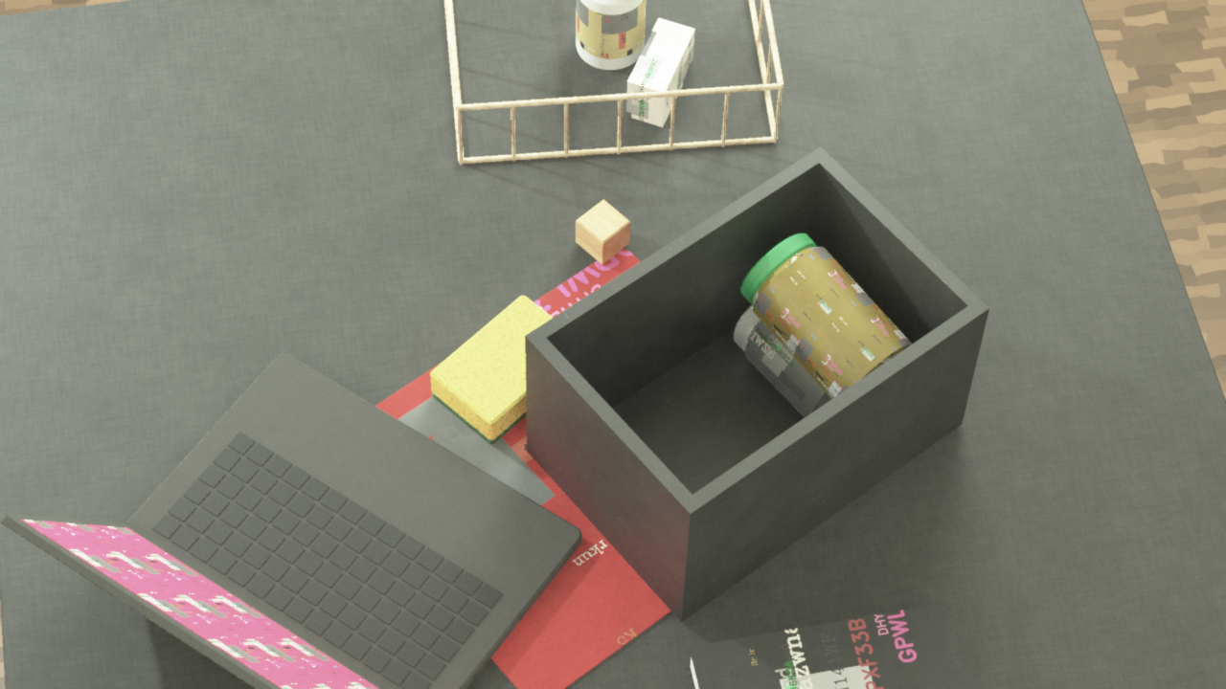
Query: Judging from the image, how far is the cube near x=602, y=232 from the spot at pixel x=345, y=391?
Result: About 26 cm.
Query: camera to the cube near x=602, y=232 distance pls
Result: About 227 cm.
Query: In three-dimensional space, how far apart are the sponge near x=490, y=372 and the laptop near x=323, y=545?
Result: About 20 cm.
Query: Work out how far the spot at pixel x=847, y=504 is from the jar near x=821, y=314.
Result: About 17 cm.
Query: In this picture, how far from the camera is the sponge near x=490, y=372?
Result: About 219 cm.
